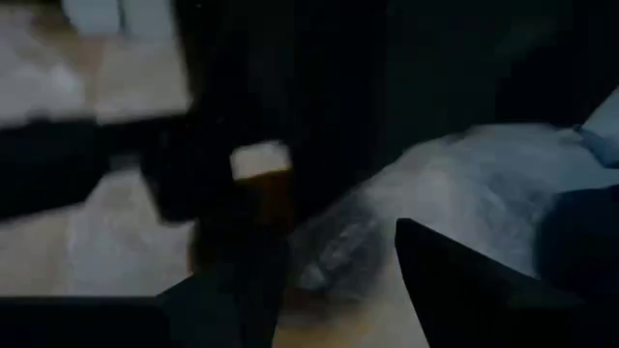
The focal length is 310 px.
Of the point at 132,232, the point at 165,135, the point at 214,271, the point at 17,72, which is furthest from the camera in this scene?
the point at 17,72

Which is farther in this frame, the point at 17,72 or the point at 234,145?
the point at 17,72

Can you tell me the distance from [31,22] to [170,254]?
46.9 cm

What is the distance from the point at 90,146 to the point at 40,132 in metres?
0.01

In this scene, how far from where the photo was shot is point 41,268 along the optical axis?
0.21 metres

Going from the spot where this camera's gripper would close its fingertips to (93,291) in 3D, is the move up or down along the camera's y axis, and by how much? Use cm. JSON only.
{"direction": "down", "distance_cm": 5.6}

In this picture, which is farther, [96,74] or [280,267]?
[96,74]

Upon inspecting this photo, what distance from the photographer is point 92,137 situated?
0.08m

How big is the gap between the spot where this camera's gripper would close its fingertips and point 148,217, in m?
0.20

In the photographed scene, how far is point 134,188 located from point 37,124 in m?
0.21

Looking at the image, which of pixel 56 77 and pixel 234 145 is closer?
pixel 234 145

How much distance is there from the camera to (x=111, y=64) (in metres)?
0.41

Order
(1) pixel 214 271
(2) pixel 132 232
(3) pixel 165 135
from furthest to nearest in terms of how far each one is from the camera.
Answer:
(2) pixel 132 232 → (3) pixel 165 135 → (1) pixel 214 271

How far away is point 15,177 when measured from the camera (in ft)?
0.23

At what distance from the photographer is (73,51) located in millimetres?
411

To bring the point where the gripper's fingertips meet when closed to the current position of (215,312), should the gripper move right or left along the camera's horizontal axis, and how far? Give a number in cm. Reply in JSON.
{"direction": "left", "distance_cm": 2.5}

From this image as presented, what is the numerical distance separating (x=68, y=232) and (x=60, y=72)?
25.3cm

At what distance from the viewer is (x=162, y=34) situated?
48.3cm

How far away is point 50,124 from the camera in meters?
0.08

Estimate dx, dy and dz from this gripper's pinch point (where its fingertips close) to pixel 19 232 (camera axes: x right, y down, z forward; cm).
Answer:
(-22.0, 2.1, 11.3)

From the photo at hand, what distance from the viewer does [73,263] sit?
0.21 metres

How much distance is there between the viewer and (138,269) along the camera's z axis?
218 mm

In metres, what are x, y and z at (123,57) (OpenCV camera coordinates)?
(-0.257, -0.163, 0.422)

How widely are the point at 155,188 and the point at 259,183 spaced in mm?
34

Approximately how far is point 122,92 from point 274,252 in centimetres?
37.3

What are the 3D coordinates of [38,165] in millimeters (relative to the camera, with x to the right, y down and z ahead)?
(-64, -3, 72)

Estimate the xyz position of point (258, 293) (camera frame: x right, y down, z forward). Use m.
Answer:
(-0.012, 0.026, 0.069)
